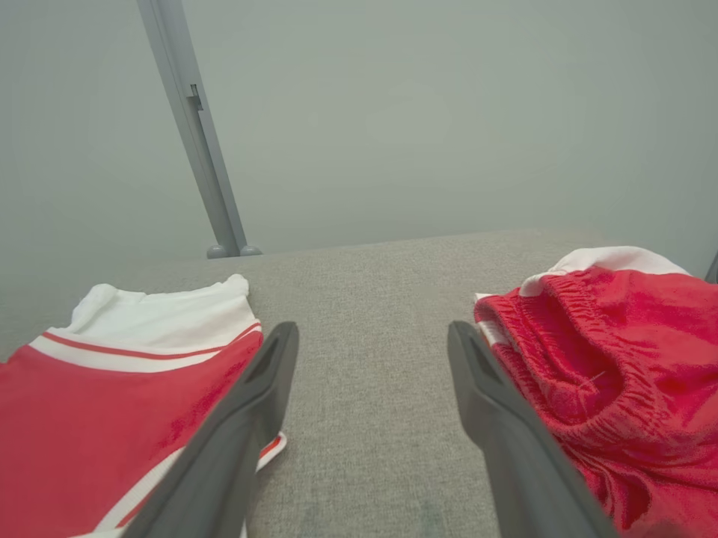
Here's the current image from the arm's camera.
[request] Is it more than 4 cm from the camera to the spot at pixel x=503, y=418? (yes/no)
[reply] Yes.
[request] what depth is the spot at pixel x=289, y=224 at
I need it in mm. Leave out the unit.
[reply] 682
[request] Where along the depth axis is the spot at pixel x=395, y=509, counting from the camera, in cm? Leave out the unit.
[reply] 14
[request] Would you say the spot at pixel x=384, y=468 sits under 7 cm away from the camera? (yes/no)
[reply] No.
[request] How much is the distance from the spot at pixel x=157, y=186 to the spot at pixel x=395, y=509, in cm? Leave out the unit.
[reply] 67
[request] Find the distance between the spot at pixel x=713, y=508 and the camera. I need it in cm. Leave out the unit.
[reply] 12
